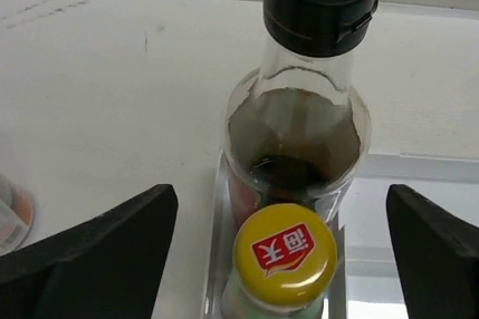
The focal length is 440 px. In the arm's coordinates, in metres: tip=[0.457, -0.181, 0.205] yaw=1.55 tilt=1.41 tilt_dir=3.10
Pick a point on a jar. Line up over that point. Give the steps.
Jar: pixel (285, 245)
Where the gripper would land: (279, 195)
Gap right in the image ≈ 0.001 m
Gap up in the image ≈ -0.018 m
Image right, in the arm's axes = (cos(yaw), sin(yaw)) = (cos(1.55), sin(1.55)) = (0.021, 1.000)
Image up, in the arm's axes = (-sin(yaw), cos(yaw)) = (-1.000, 0.021)
Move = gap right × image right + gap up × image up = 0.001 × (0.021, 1.000) + (-0.018) × (-1.000, 0.021) = (0.018, 0.001) m
Goal = tip + move = (0.457, -0.181) + (0.018, 0.001) = (0.475, -0.180) m
Distance to move = √(0.018² + 0.001²) = 0.018 m
Lined up before the move (within 0.02 m)? 0.018 < 0.02, so yes
